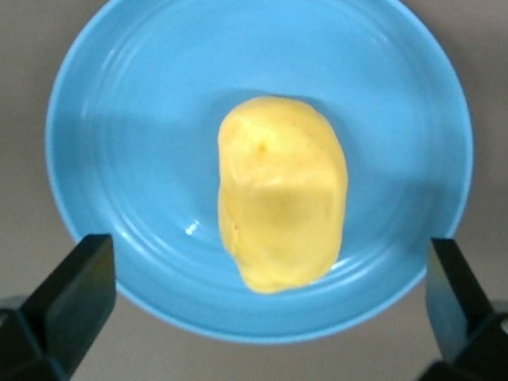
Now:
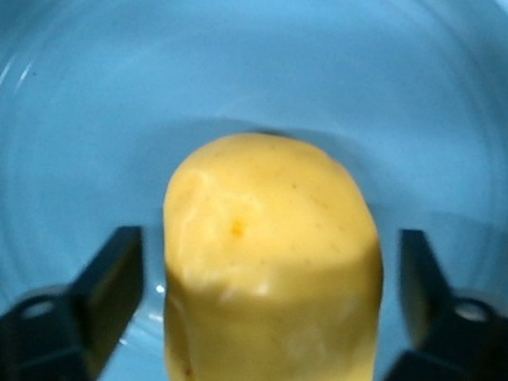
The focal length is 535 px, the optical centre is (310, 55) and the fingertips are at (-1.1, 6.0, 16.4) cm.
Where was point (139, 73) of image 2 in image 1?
[200, 60]
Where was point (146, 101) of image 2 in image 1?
[204, 77]
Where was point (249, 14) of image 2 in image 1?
[267, 25]
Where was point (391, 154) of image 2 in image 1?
[353, 109]
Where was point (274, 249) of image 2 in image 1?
[283, 158]
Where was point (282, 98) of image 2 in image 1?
[287, 75]
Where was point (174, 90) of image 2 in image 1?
[221, 70]
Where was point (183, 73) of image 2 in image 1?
[227, 60]
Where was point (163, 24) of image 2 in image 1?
[214, 30]
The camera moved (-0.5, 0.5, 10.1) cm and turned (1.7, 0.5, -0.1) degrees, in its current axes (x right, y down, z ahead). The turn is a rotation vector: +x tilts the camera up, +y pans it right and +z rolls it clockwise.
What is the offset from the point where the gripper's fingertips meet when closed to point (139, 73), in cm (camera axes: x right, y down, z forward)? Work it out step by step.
Same point in image 1: (200, 60)
Lens distortion: small
Without the rotation = (200, 60) rotated by (-1.7, -0.5, 0.1) degrees = (195, 76)
Shift in x = 195 − 139 = 56 px
Pixels from centre = 195 − 310 = -115 px
Depth = (focal length × move right − pixels from centre × move ahead) ÷ shift = (535 × (-0.5) − (-115) × 10.1) ÷ 56 = (-267.5 − (-1161.5)) ÷ 56 = 894 ÷ 56 = 16.0 cm
Right of the camera = (x − centre x) × depth ÷ focal length = (139 − 310) × 16.0 ÷ 535 = -5.1 cm
Down from the camera = (y − centre y) × depth ÷ focal length = (73 − 55) × 16.0 ÷ 535 = 0.5 cm
From the fingertips = (right, down, depth) − fingertips = (-5.1, 0.5, 16.0) − (-1.1, 6.0, 16.4) = (-4.0, -5.5, -0.4) cm
Would the fingertips close on that exact spot? no
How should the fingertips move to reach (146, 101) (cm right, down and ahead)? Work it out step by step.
Same point in image 1: (204, 77)
Lens distortion: small
Without the rotation = (204, 77) rotated by (-1.7, -0.5, 0.1) degrees = (199, 93)
Shift in x = 199 − 146 = 53 px
Pixels from centre = 199 − 310 = -111 px
Depth = (focal length × move right − pixels from centre × move ahead) ÷ shift = (535 × (-0.5) − (-111) × 10.1) ÷ 53 = (-267.5 − (-1121.1)) ÷ 53 = 853.6 ÷ 53 = 16.1 cm
Right of the camera = (x − centre x) × depth ÷ focal length = (146 − 310) × 16.1 ÷ 535 = -4.9 cm
Down from the camera = (y − centre y) × depth ÷ focal length = (101 − 55) × 16.1 ÷ 535 = 1.4 cm
From the fingertips = (right, down, depth) − fingertips = (-4.9, 1.4, 16.1) − (-1.1, 6.0, 16.4) = (-3.8, -4.6, -0.3) cm
Would the fingertips close on that exact spot? no
